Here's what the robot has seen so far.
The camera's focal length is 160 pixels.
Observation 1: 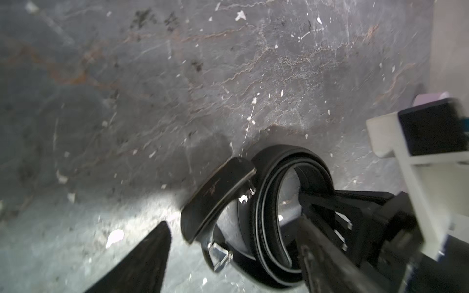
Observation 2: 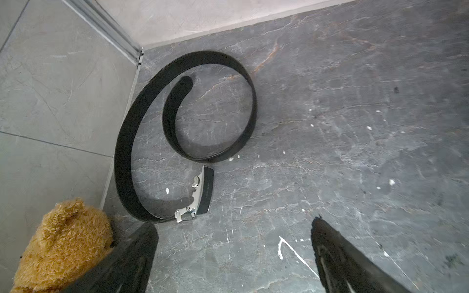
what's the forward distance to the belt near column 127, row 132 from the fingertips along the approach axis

Close to 261 mm.

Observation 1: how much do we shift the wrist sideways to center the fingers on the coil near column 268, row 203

Looks like 30 mm to the right.

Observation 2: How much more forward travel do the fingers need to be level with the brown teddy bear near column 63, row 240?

About 80 mm along the axis.

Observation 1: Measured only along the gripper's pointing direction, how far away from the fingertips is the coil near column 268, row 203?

41 mm from the fingertips.

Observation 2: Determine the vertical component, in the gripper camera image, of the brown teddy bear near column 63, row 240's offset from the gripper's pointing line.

Target offset 126 mm down.

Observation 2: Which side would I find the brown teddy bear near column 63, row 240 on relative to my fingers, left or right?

Left for the brown teddy bear near column 63, row 240.

